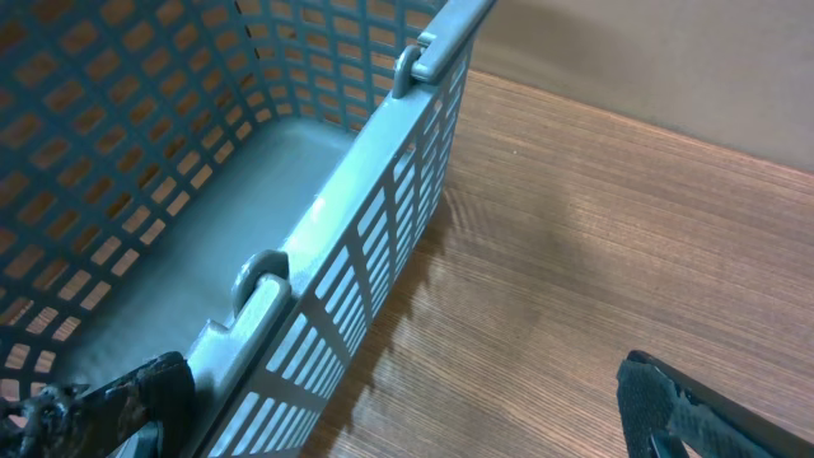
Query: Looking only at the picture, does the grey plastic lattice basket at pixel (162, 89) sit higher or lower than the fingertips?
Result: In the picture, the grey plastic lattice basket at pixel (162, 89) appears higher than the fingertips.
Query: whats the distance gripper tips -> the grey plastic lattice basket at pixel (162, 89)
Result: About 0.369m from the grey plastic lattice basket at pixel (162, 89).
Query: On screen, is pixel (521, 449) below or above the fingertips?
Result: In the picture, pixel (521, 449) is below the fingertips.
